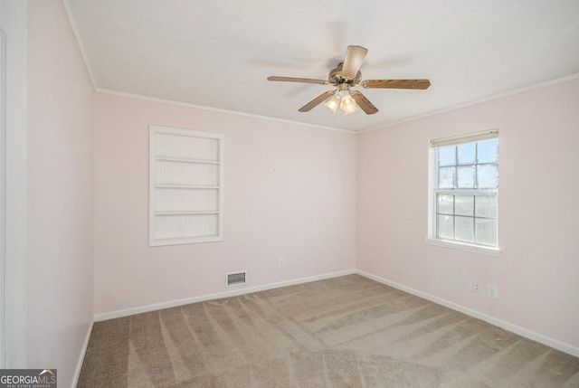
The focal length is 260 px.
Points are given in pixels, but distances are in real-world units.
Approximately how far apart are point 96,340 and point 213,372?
1.27 m

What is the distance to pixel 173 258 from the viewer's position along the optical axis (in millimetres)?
3219

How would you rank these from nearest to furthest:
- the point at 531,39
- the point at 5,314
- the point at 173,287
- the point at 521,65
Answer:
the point at 5,314
the point at 531,39
the point at 521,65
the point at 173,287

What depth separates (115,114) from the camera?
2.90 metres

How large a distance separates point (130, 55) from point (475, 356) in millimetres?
3874

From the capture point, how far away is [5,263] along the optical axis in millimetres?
943

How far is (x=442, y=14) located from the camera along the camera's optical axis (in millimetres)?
1602

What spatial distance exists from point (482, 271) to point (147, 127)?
4.20m

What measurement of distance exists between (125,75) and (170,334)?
8.34 ft

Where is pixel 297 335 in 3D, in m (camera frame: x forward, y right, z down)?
(2.59, 0.08, 1.40)

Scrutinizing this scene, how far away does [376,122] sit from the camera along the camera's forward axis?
3.99m

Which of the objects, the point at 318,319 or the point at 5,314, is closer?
the point at 5,314

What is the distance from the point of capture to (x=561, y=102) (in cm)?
242

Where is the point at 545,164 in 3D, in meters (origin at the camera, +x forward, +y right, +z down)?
(2.51, 2.45, -0.29)

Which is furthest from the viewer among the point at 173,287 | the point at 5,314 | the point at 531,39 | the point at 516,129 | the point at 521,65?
the point at 173,287

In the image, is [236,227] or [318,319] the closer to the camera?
[318,319]

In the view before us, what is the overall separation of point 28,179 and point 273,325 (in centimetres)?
243

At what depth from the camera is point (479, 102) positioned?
299 centimetres

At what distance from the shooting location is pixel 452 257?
3.26m

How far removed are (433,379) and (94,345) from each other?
9.45 ft

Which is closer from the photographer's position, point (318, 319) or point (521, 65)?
point (521, 65)

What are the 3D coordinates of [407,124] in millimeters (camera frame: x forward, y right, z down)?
(3799, 1714, -1011)

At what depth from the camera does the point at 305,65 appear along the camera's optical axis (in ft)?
7.32
